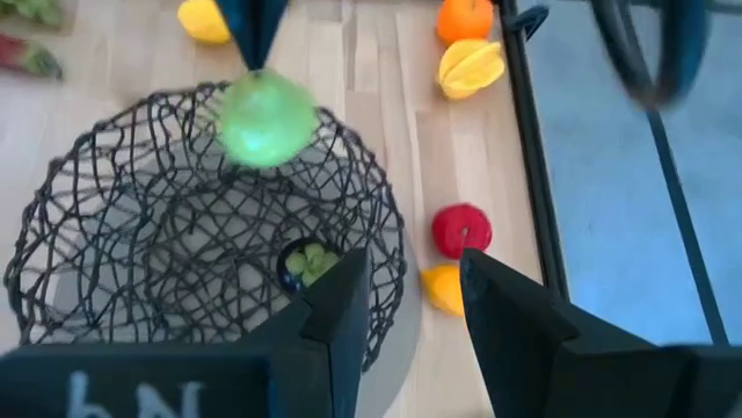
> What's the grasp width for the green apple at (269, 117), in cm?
7.1
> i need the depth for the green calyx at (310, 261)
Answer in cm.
36.4
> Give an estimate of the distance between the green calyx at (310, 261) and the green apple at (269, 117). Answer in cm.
15.0
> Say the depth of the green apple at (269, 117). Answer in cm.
27.2
